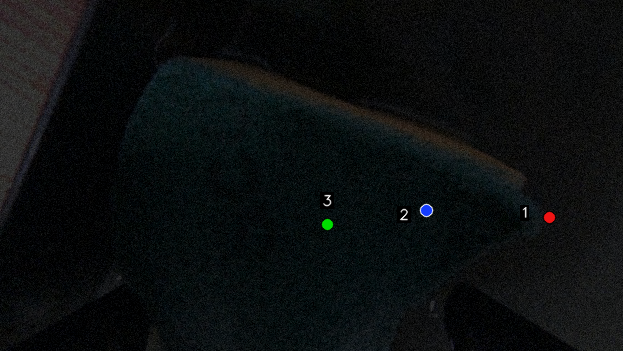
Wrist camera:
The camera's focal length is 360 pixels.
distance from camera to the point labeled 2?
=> 60 millimetres
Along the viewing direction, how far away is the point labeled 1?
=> 96 millimetres
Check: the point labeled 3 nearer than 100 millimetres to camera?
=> yes
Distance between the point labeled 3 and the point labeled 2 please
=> 17 millimetres
